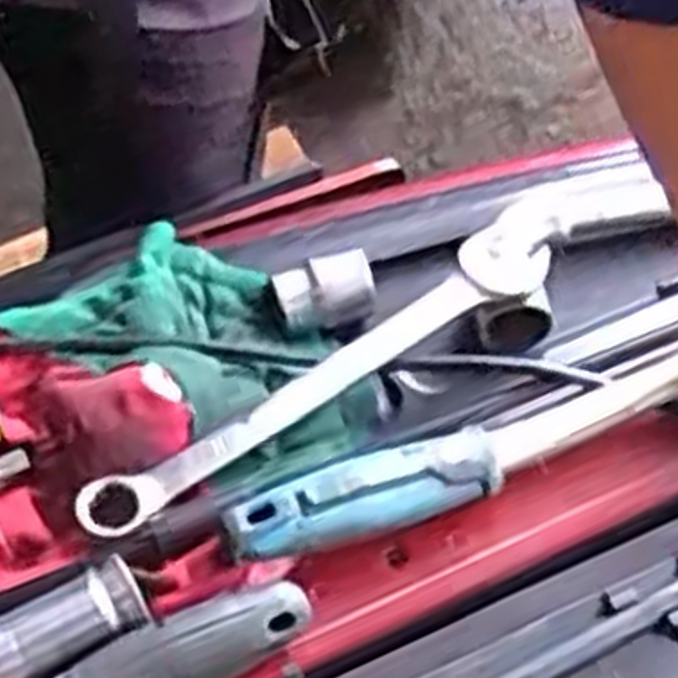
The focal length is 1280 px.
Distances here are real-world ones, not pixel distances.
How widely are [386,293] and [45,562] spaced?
16.9cm

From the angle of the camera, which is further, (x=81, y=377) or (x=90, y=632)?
(x=81, y=377)

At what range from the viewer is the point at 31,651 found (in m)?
0.416

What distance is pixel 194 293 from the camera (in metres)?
0.523

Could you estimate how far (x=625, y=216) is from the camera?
21.02 inches

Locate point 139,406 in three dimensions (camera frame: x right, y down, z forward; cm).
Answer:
(-7.4, 2.5, 47.3)

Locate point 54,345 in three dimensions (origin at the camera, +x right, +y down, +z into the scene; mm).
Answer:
(-112, 3, 507)

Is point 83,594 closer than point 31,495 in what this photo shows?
Yes

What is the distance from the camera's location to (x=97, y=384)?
1.579 ft

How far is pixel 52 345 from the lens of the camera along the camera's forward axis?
1.663 ft

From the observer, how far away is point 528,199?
542 millimetres

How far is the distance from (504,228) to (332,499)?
5.97 inches

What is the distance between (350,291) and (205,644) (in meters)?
0.159

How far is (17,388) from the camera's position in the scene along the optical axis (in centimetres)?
49.6

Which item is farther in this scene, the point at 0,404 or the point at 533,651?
the point at 0,404

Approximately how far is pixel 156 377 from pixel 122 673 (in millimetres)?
113

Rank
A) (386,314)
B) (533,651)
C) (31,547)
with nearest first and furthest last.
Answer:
(533,651), (31,547), (386,314)

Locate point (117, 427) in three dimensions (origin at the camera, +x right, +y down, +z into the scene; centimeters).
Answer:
(-8.2, 3.3, 47.5)

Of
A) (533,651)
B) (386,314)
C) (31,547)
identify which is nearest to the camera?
(533,651)

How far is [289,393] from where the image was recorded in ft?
1.616

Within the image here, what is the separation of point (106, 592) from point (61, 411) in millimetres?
89

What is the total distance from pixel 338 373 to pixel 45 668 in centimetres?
15.7

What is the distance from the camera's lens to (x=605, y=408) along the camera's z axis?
474 millimetres
